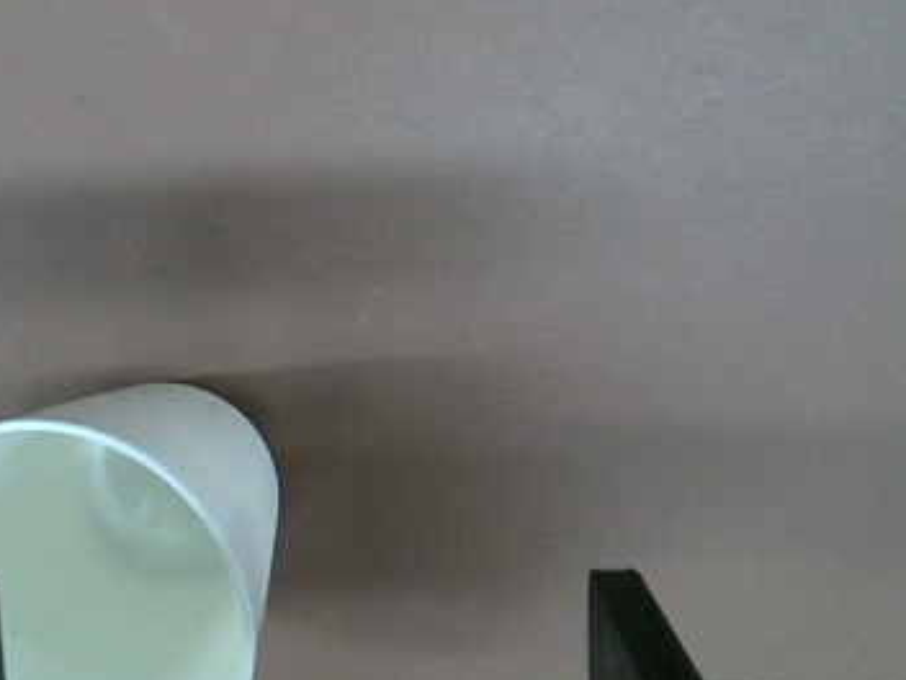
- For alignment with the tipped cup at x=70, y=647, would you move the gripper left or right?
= left
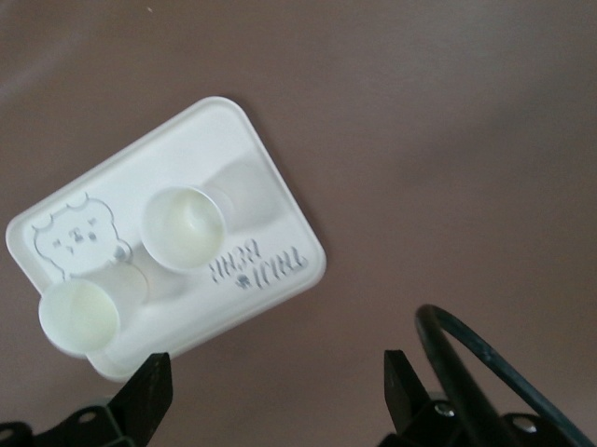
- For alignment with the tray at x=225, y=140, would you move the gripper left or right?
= left
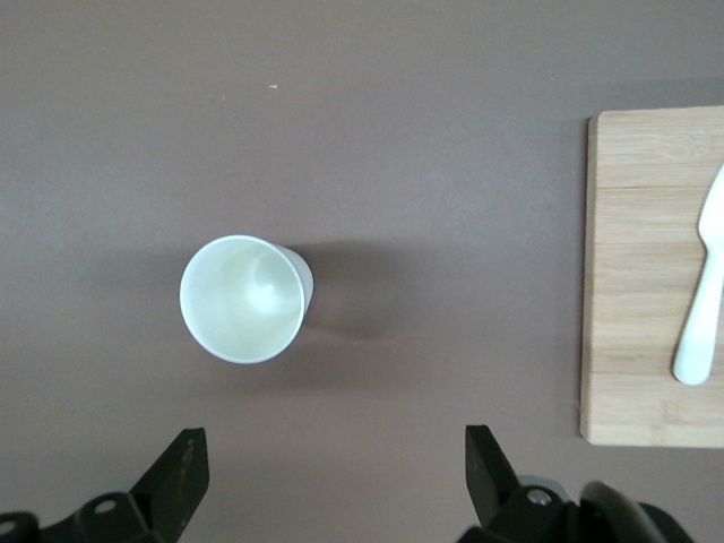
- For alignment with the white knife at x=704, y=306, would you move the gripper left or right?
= right
